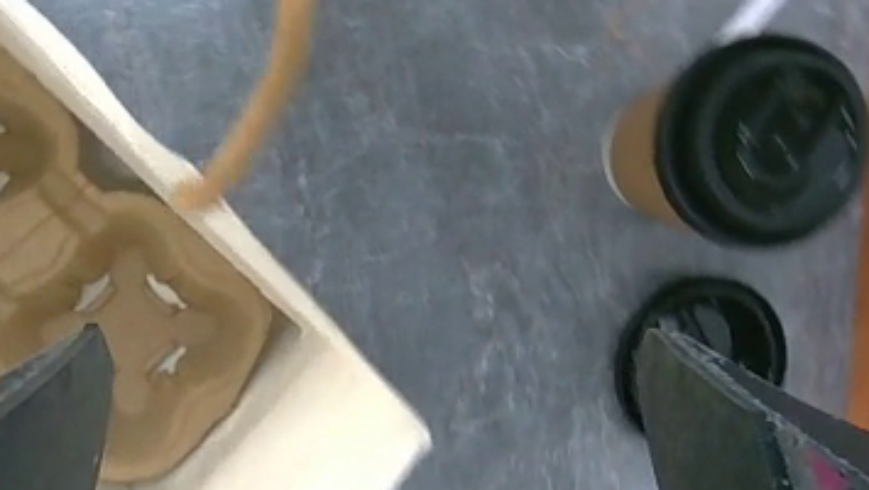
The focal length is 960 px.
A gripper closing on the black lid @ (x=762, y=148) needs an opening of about 82 mm.
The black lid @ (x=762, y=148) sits 373 mm from the camera.
